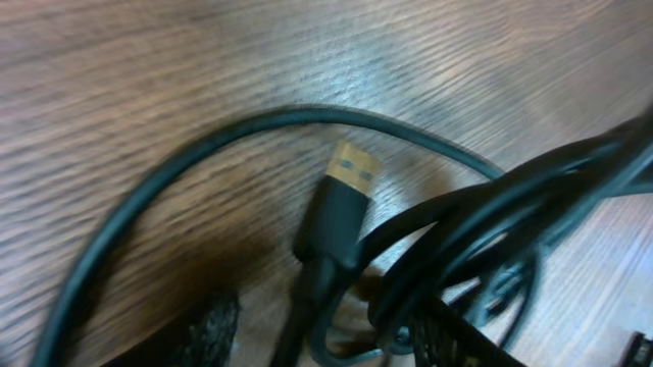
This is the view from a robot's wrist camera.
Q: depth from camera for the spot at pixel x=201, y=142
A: Along the camera's viewing axis, the spot at pixel x=201, y=142 is 92 millimetres out.
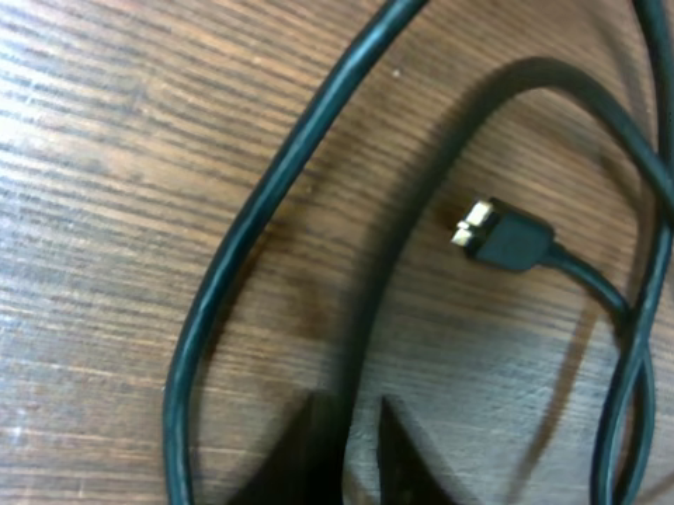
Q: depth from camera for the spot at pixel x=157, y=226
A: Along the camera's viewing axis, the spot at pixel x=157, y=226 is 95 millimetres out.
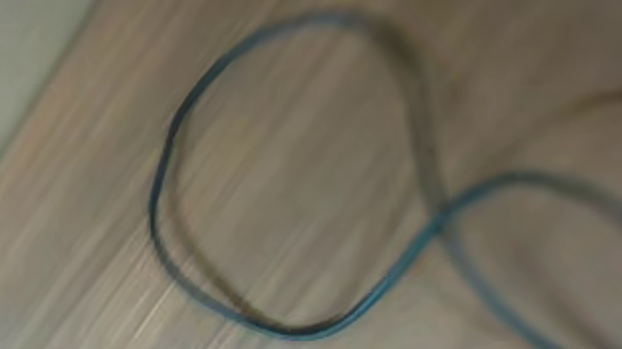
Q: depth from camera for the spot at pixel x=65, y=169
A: Along the camera's viewing axis, the spot at pixel x=65, y=169 is 445 millimetres out.
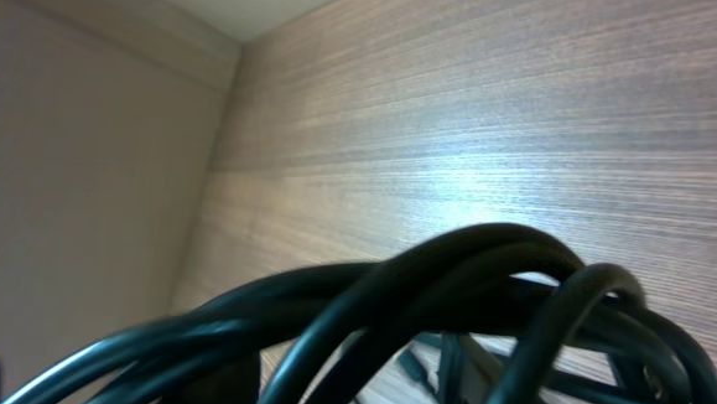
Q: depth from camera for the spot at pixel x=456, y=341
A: Along the camera's viewing axis, the spot at pixel x=456, y=341 is 86 millimetres out.
